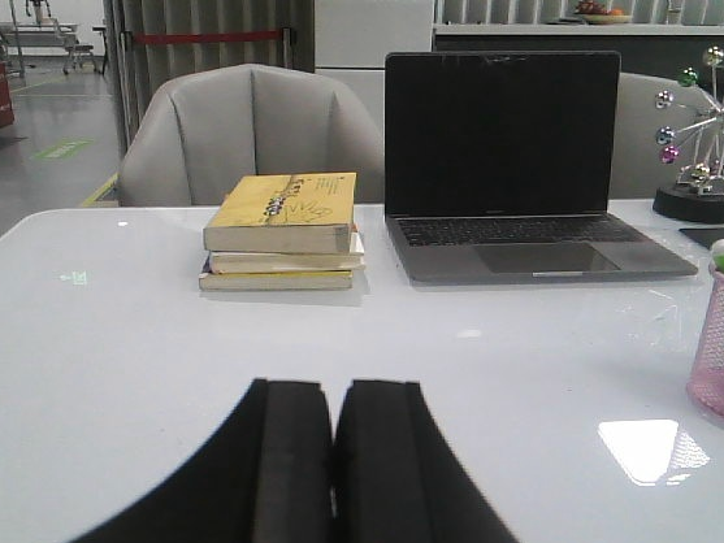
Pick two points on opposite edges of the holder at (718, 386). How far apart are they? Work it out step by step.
True size: about 9.9 cm
Edge pixels: (717, 270), (717, 413)
Size in pixels = 413 - 270 = 143 px
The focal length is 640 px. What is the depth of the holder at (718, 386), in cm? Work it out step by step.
Depth = focal length * true size / size in pixels = 640 * 9.9 / 143 = 44.3 cm
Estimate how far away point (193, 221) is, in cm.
84.5
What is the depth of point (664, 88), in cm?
109.9
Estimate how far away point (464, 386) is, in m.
0.48
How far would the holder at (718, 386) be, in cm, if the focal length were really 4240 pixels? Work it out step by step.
Depth = focal length * true size / size in pixels = 4240 * 9.9 / 143 = 293.5 cm
